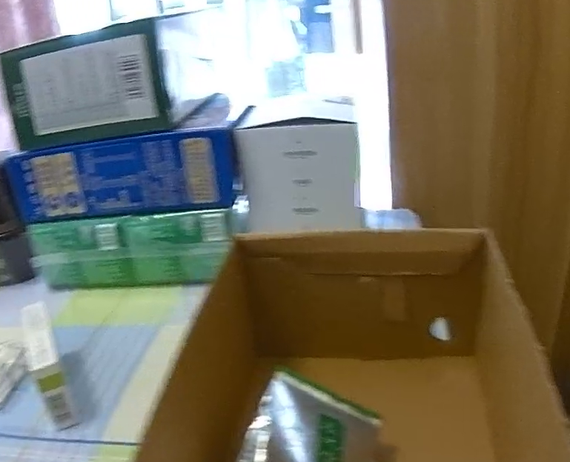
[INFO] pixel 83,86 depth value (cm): 56.0
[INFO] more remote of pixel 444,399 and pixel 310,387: pixel 444,399
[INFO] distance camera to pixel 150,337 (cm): 56.3
